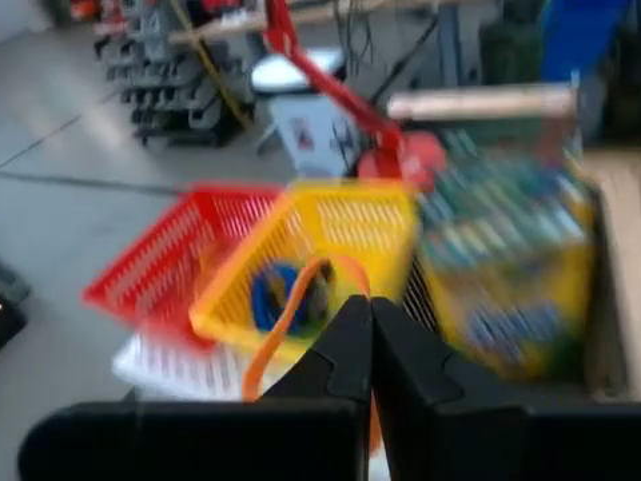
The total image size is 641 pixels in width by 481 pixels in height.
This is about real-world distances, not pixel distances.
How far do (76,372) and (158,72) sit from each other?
1.989 meters

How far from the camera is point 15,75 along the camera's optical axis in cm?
535.6

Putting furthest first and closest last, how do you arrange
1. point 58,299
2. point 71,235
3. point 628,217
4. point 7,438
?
1. point 71,235
2. point 58,299
3. point 7,438
4. point 628,217

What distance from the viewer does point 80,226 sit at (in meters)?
2.874

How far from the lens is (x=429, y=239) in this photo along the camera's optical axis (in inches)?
8.43

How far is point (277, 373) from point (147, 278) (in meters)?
0.158

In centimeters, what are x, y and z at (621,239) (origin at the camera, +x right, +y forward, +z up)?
(33.2, 46.4, 0.1)

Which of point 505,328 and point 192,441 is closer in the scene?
point 192,441

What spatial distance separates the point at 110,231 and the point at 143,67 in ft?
3.811

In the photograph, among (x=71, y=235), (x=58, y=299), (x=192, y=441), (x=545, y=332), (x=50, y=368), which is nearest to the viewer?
(x=192, y=441)

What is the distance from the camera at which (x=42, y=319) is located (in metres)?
2.203

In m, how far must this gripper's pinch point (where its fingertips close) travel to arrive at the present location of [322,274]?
0.215

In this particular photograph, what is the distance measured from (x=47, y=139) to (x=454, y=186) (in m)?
5.255

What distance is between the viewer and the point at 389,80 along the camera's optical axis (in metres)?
2.891

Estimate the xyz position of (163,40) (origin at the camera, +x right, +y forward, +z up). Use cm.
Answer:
(-95.5, 265.4, 121.7)

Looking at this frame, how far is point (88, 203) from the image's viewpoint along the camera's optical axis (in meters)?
3.102

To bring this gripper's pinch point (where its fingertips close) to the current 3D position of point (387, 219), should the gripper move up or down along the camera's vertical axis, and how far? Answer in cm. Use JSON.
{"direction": "up", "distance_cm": 3.7}

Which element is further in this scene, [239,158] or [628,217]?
[239,158]

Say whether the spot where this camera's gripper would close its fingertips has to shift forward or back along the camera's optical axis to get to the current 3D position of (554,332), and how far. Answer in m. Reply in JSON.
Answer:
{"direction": "forward", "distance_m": 0.113}

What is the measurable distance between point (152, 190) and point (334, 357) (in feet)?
10.277

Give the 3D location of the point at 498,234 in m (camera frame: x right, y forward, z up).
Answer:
(0.082, 0.197, 0.003)

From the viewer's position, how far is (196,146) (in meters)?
3.307

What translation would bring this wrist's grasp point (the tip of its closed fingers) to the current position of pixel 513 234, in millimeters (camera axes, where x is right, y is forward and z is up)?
(75, 84, 23)

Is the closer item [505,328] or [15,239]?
[505,328]

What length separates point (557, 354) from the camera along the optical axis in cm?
23.2

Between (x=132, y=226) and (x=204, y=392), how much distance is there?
260.7cm

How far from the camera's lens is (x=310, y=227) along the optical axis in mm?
379
